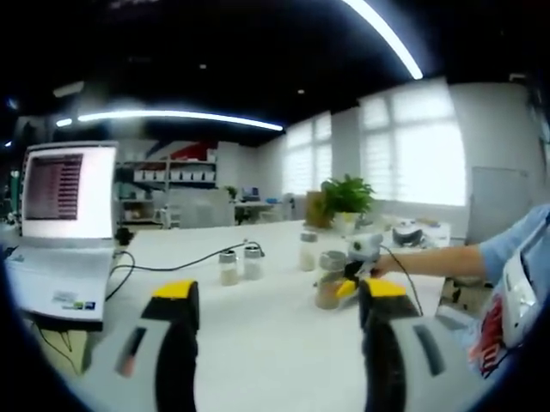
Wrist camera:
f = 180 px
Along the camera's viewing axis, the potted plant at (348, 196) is 102.9 cm out.
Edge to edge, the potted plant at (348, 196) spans 31.2 cm.
